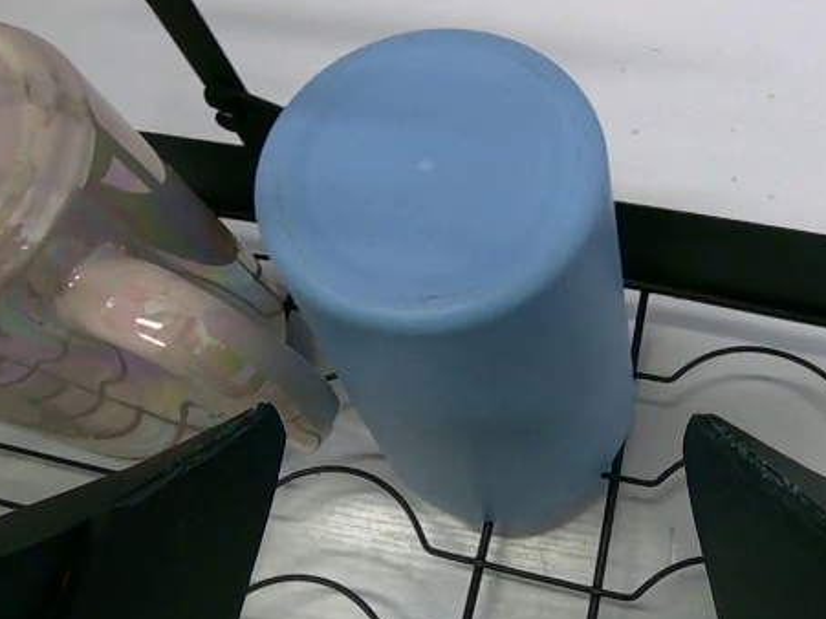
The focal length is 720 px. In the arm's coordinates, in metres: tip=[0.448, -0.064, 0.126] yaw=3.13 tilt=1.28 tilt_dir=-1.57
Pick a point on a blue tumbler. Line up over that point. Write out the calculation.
Blue tumbler: pixel (447, 264)
Going straight down, the gripper lands at: (486, 444)
Error right in the picture ~ -0.001 m
Error up in the picture ~ 0.016 m
Picture right, in the arm's axes = (cos(yaw), sin(yaw)) = (cos(3.13), sin(3.13)) = (-1.000, 0.012)
Picture up, in the arm's axes = (-sin(yaw), cos(yaw)) = (-0.012, -1.000)
Move = error right * picture right + error up * picture up = -0.001 * (-1.000, 0.012) + 0.016 * (-0.012, -1.000) = (0.001, -0.016) m
New position = tip + move = (0.448, -0.064) + (0.001, -0.016) = (0.449, -0.080) m
Length of the move = sqrt(0.001**2 + (-0.016)**2) = 0.016 m
Lined up before the move (within 0.02 m)? 0.016 < 0.02, so yes
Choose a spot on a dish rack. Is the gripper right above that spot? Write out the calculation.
Dish rack: pixel (804, 255)
Going straight down, the gripper lands at: (486, 444)
Error right in the picture ~ 0.092 m
Error up in the picture ~ 0.068 m
Picture right, in the arm's axes = (cos(yaw), sin(yaw)) = (cos(3.13), sin(3.13)) = (-1.000, 0.012)
Picture up, in the arm's axes = (-sin(yaw), cos(yaw)) = (-0.012, -1.000)
Move = error right * picture right + error up * picture up = 0.092 * (-1.000, 0.012) + 0.068 * (-0.012, -1.000) = (-0.093, -0.067) m
New position = tip + move = (0.448, -0.064) + (-0.093, -0.067) = (0.355, -0.131) m
Length of the move = sqrt((-0.093)**2 + (-0.067)**2) = 0.115 m
Lined up (within 0.02 m)? 0.115 >= 0.02, so no
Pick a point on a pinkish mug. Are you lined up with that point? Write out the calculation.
Pinkish mug: pixel (54, 264)
Going straight down, the gripper lands at: (486, 444)
Error right in the picture ~ -0.090 m
Error up in the picture ~ 0.032 m
Picture right, in the arm's axes = (cos(yaw), sin(yaw)) = (cos(3.13), sin(3.13)) = (-1.000, 0.012)
Picture up, in the arm's axes = (-sin(yaw), cos(yaw)) = (-0.012, -1.000)
Move = error right * picture right + error up * picture up = -0.090 * (-1.000, 0.012) + 0.032 * (-0.012, -1.000) = (0.090, -0.033) m
New position = tip + move = (0.448, -0.064) + (0.090, -0.033) = (0.538, -0.097) m
Length of the move = sqrt(0.090**2 + (-0.033)**2) = 0.096 m
Lined up (within 0.02 m)? 0.096 >= 0.02, so no
